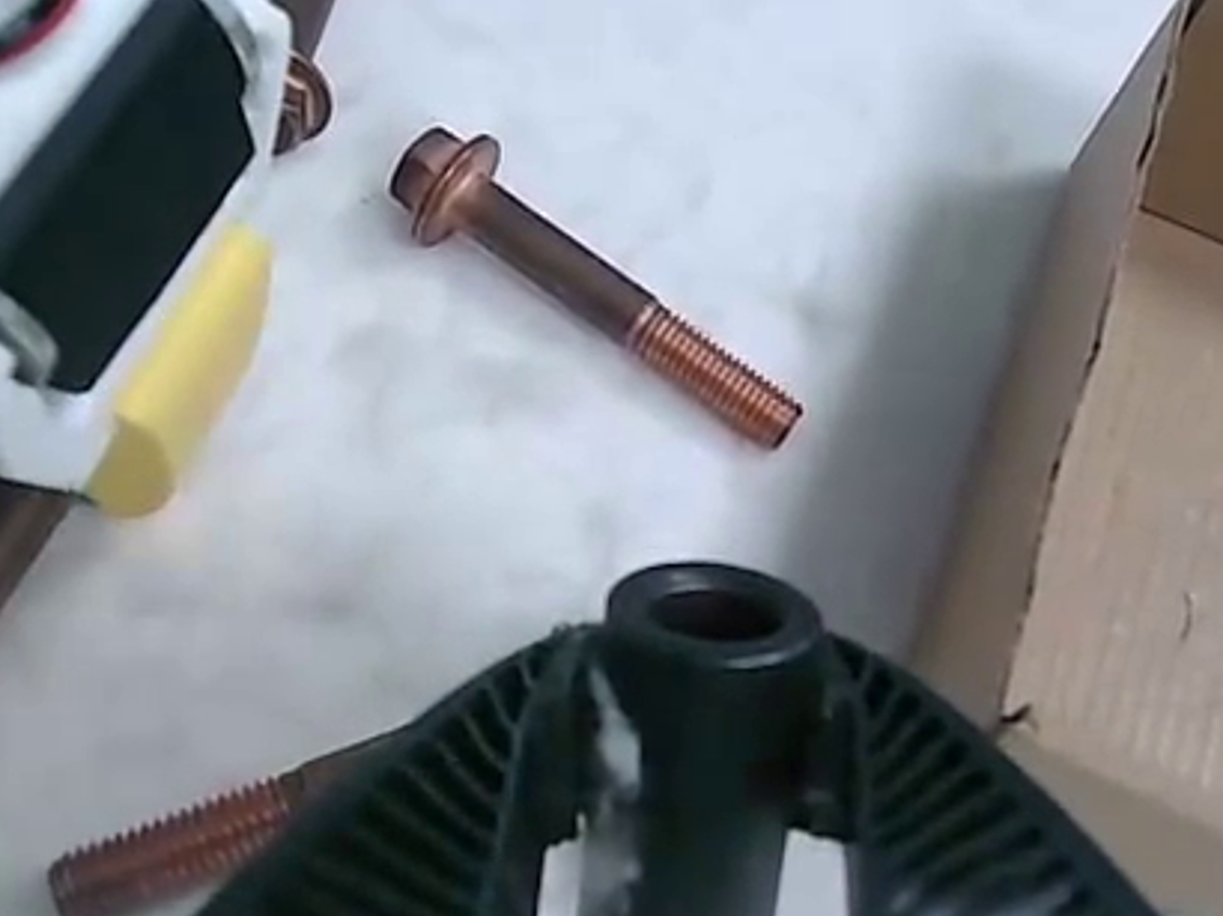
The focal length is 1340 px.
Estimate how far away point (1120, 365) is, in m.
0.235
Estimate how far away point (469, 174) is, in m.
0.209
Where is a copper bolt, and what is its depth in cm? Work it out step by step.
Pixel: (442, 183)
Endpoints: (408, 149), (710, 411)
Apparent size = sqrt((710 - 408)^2 + (411 - 149)^2) = 400 px
Actual size ≈ 6.1 cm
Distance = focal length * actual size / apparent size = 1340 * 6.1 / 400 = 20.4 cm
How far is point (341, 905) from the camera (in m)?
0.089
